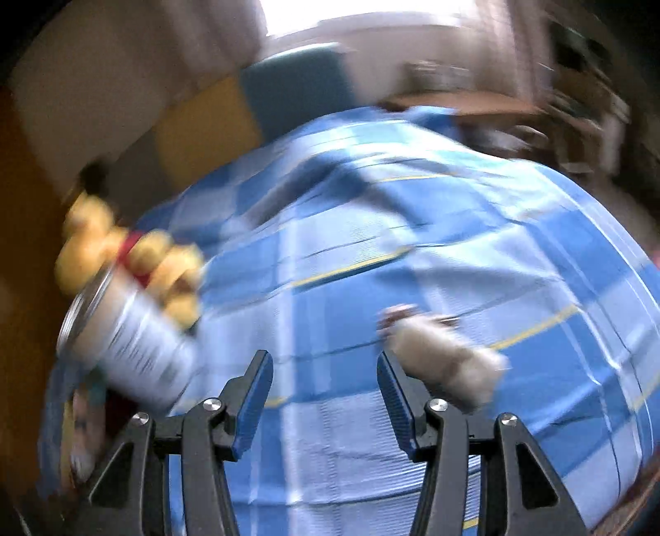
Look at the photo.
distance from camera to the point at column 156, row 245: 0.271 metres
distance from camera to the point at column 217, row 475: 0.048 metres
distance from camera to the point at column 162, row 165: 0.748 metres
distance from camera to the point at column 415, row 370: 0.195 metres
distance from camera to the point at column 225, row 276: 0.402 metres
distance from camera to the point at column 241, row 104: 0.675 metres
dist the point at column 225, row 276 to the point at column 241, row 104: 0.685 metres
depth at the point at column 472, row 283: 0.251 metres
